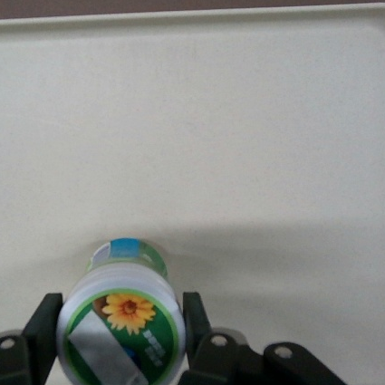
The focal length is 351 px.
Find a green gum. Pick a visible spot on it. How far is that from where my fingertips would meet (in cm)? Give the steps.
Where the fingertips would meet: pixel (123, 305), depth ≈ 15.5 cm
Green gum: pixel (121, 337), depth ≈ 14.0 cm
Forward = object depth − fingertip depth = 14.0 − 15.5 = -1.5 cm
Right of the fingertips ≈ 0.0 cm
Down from the fingertips ≈ 0.8 cm
Straight-line distance = √(forward² + right² + down²) = √((-1.5)² + 0.0² + 0.8²) = 1.7 cm
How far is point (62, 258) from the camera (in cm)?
23.2
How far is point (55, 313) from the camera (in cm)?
13.4
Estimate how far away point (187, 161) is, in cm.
23.0
